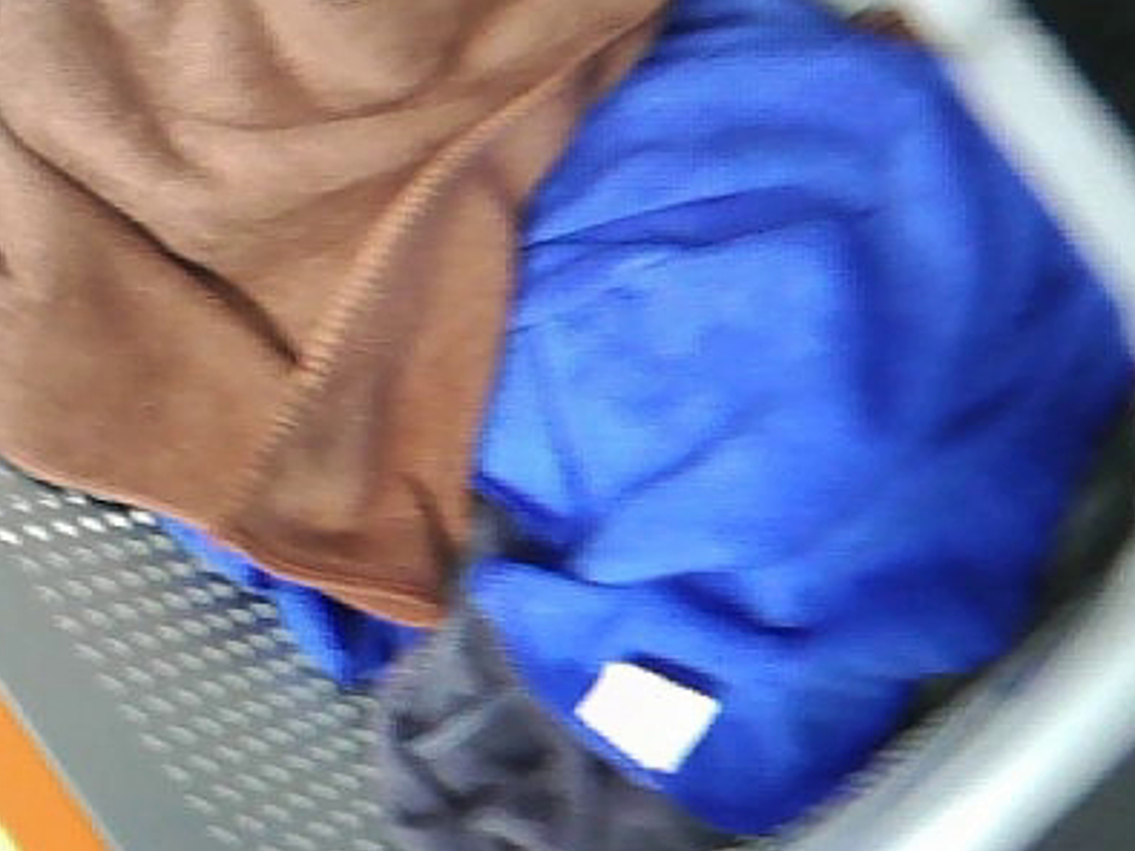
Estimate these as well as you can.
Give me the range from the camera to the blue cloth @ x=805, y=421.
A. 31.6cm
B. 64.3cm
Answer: A.
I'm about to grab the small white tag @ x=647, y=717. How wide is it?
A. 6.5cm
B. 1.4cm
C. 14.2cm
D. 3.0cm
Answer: D.
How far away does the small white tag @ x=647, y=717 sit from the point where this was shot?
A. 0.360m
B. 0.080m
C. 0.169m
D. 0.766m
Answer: A.
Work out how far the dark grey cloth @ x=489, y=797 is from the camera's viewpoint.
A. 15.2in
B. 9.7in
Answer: A.
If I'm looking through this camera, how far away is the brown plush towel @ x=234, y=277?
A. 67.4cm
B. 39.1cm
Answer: B.
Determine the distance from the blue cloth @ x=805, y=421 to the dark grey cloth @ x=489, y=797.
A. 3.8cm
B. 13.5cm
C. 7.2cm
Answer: B.
